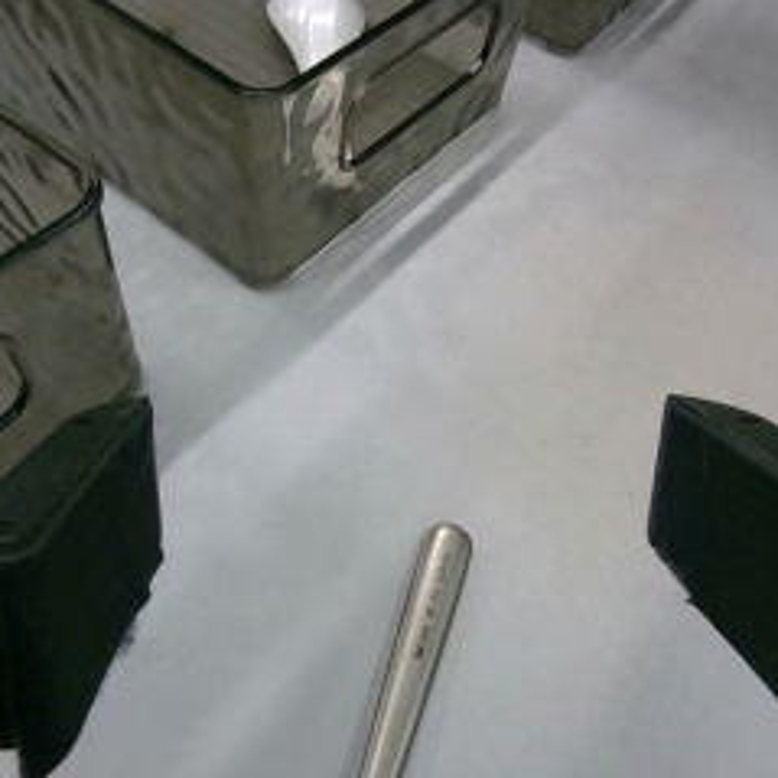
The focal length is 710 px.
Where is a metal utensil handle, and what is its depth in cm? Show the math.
Position in the image: (418, 636)
Opposite edges: (390, 645), (440, 660)
Span in pixels = √((440 − 390)² + (660 − 645)²) = 52 px
Actual span ≈ 1.3 cm
Distance from the camera = focal length × actual span ÷ span in pixels = 710 × 1.3 ÷ 52 = 17.8 cm
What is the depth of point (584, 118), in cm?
30.0
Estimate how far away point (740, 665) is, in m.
0.185
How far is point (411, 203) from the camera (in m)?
0.265
